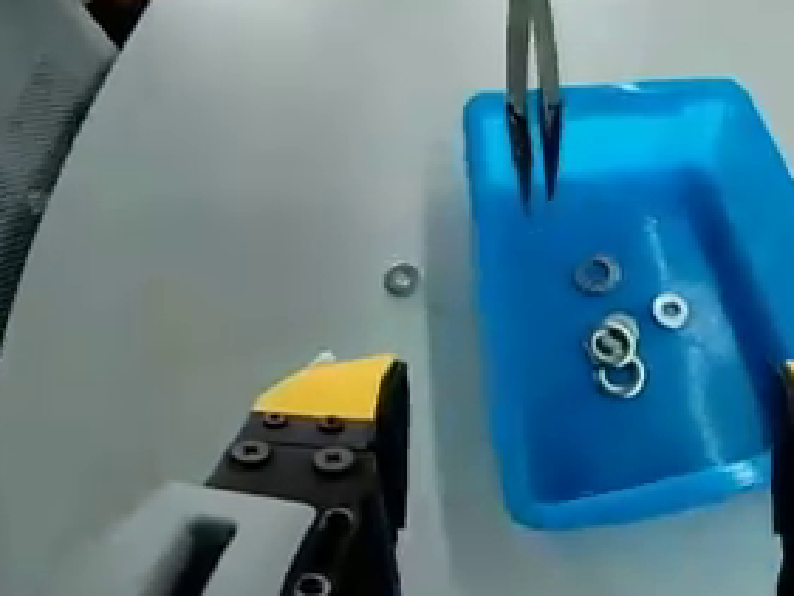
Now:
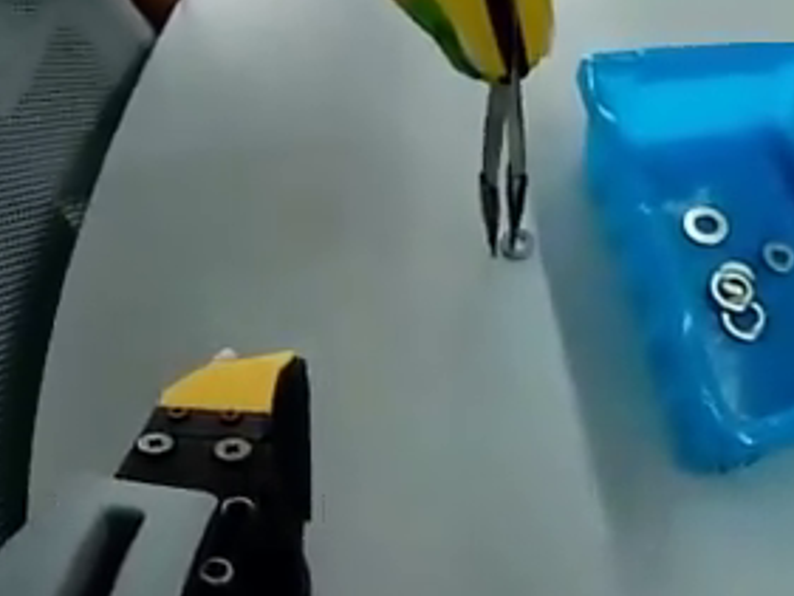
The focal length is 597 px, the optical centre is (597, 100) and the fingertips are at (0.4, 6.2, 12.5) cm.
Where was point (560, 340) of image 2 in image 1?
[431, 389]
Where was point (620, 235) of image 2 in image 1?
[488, 285]
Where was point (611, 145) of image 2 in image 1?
[489, 190]
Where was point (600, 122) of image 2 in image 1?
[478, 166]
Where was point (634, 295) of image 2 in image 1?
[500, 344]
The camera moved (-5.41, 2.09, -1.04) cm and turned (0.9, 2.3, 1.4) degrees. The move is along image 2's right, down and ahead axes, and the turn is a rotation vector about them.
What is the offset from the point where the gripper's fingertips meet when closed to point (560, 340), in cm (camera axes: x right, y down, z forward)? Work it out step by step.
Same point in image 1: (431, 389)
Lens distortion: too large to triangulate
Estimated depth ≈ 20.5 cm
Right of the camera ≈ -1.3 cm
Down from the camera ≈ 8.8 cm
Offset = (right, down, depth) - fingertips = (-1.3, 8.8, 20.5) - (0.4, 6.2, 12.5) = (-1.7, 2.6, 8.0) cm
Would closing now pinch that exact spot? no
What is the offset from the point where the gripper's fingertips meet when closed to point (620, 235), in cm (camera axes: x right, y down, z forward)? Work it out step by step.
Same point in image 1: (488, 285)
Lens distortion: small
With the camera's turn undone = (488, 285) rotated by (-0.9, -2.3, -1.4) degrees = (467, 300)
Shift in x = 467 - 620 = -153 px
Pixels from centre = 467 - 597 = -130 px
Depth = (focal length · move right - pixels from centre · move ahead) / shift = (597 · (-5.41) - (-130) · (-1.04)) / (-153) = (-3229.77 - 135.2) / (-153) = -3364.97 / (-153) = 22.0 cm
Right of the camera = (x - centre x) · depth / focal length = (620 - 597) · 22.0 / 597 = 0.8 cm
Down from the camera = (y - centre y) · depth / focal length = (235 - 100) · 22.0 / 597 = 5.0 cm
Offset = (right, down, depth) - fingertips = (0.8, 5.0, 22.0) - (0.4, 6.2, 12.5) = (0.4, -1.2, 9.5) cm
Would closing now pinch that exact spot? no
